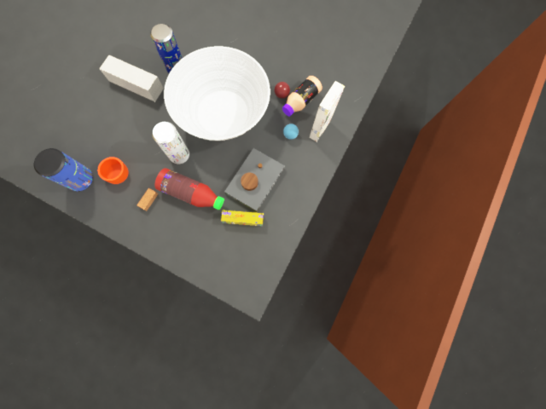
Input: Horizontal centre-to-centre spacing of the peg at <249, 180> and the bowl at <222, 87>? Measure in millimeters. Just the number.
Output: 216
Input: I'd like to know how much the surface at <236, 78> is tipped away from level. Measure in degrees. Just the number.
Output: 58
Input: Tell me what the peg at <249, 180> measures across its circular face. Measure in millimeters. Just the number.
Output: 43
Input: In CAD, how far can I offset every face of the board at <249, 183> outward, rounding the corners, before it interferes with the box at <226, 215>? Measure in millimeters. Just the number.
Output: 7
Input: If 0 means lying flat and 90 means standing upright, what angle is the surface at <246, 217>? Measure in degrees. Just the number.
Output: 1
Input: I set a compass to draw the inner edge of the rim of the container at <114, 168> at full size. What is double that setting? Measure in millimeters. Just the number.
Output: 53
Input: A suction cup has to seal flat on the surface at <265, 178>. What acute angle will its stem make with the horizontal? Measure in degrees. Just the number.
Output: 90
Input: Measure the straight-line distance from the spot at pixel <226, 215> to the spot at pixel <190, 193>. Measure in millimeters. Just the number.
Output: 98
